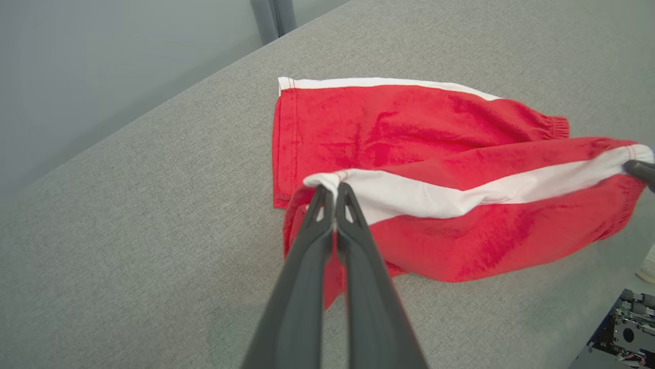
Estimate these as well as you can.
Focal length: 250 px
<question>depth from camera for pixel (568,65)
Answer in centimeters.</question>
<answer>29.8 cm</answer>
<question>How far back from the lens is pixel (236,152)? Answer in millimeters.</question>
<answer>258 mm</answer>
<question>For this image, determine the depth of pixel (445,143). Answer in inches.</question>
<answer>10.2 in</answer>
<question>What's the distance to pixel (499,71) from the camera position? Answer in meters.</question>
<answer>0.292 m</answer>
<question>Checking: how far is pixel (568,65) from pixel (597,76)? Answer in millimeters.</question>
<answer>38 mm</answer>
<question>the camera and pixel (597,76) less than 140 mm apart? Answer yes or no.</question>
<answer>No</answer>
